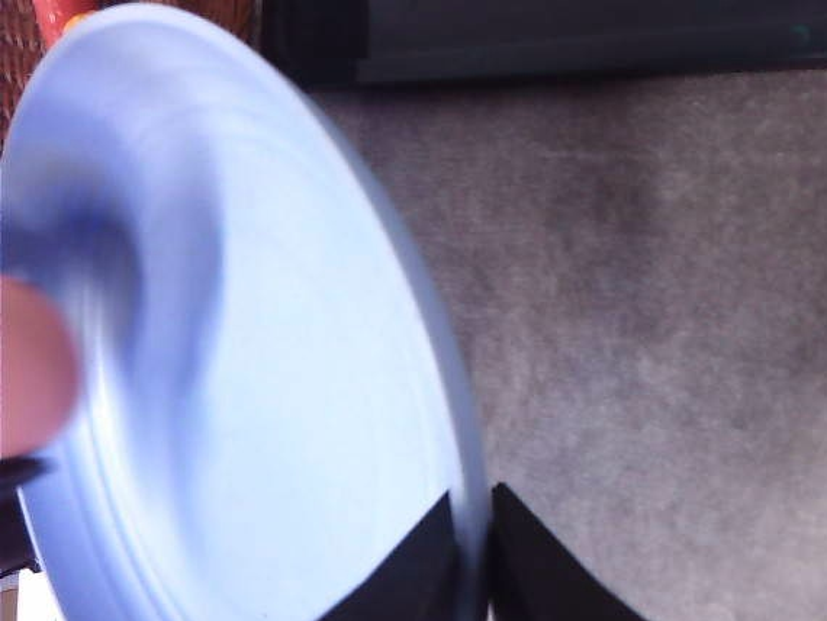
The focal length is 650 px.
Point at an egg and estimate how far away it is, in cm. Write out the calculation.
Position in the image: (36, 347)
Edge pixels: (39, 292), (39, 447)
Apparent size = 447 - 292 = 155 px
True size ~ 4.8 cm
Depth = focal length * true size / apparent size = 650 * 4.8 / 155 = 20.1 cm
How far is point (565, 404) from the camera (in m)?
0.221
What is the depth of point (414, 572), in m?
0.087
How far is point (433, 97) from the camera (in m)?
0.251
